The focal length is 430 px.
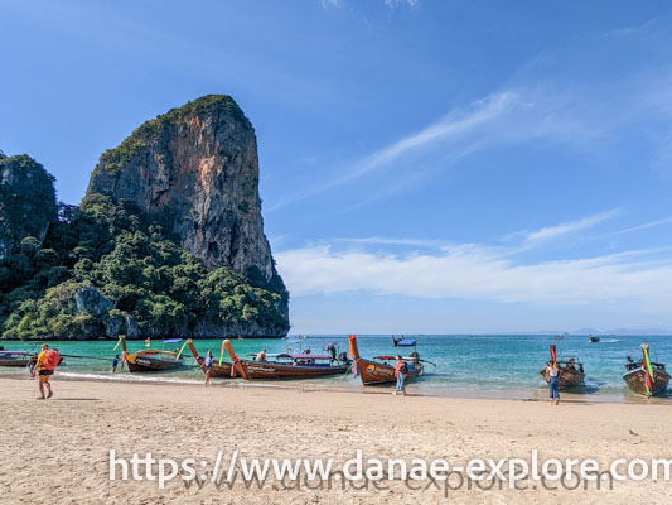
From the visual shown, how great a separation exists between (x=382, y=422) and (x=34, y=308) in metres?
70.9

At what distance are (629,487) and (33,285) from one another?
86095 mm

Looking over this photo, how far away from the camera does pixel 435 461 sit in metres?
6.92

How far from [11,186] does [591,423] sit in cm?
9605

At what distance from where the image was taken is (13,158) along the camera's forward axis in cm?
8479

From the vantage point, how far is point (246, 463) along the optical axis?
6937 millimetres

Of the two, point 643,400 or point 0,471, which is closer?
point 0,471

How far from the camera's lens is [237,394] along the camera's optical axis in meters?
18.2

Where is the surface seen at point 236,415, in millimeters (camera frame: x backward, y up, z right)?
(-11979, -4347, -2529)

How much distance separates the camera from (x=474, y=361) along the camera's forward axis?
4020 centimetres

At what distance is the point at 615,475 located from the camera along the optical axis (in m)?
6.16

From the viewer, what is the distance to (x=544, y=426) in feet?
35.4

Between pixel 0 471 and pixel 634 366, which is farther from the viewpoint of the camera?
pixel 634 366

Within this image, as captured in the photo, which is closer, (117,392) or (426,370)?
(117,392)

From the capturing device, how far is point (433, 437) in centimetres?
889

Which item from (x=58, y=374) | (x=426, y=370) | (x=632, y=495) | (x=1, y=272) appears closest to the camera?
(x=632, y=495)

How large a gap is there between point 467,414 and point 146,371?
22.8 m

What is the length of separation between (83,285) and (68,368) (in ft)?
133

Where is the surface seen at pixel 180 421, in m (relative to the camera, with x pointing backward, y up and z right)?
(-10.72, -3.94, -3.51)

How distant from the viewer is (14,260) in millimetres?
76929

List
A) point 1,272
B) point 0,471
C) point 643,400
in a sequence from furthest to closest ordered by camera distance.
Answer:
point 1,272 > point 643,400 > point 0,471

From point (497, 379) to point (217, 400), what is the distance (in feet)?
55.9

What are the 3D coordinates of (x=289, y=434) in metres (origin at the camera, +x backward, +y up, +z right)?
(-9.13, -3.76, -0.88)
